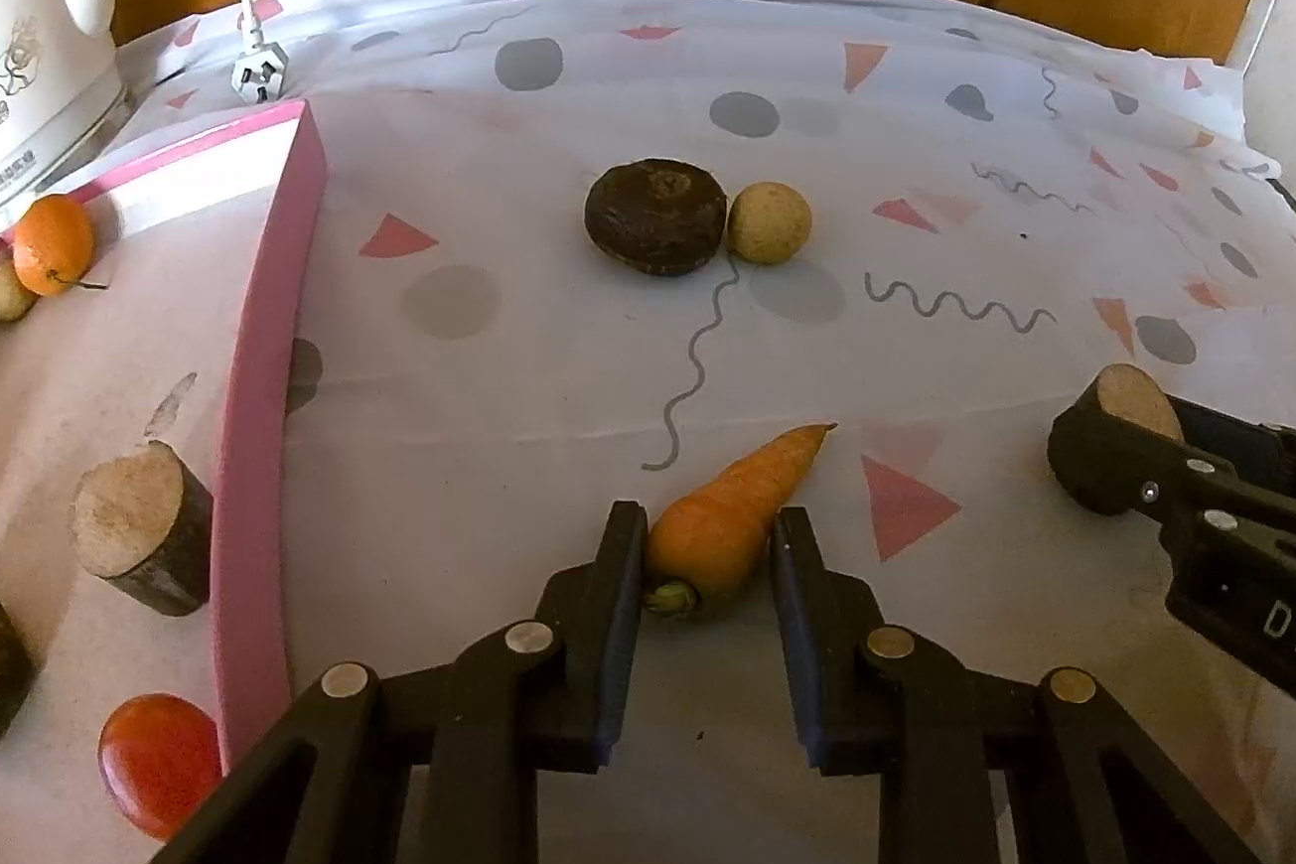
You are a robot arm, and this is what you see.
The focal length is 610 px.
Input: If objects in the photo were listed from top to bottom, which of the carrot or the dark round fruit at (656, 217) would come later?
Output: the carrot
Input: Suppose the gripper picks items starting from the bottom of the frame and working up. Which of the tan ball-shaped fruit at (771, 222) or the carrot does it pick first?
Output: the carrot
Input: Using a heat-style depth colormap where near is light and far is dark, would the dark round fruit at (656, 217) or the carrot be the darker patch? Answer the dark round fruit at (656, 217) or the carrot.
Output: the dark round fruit
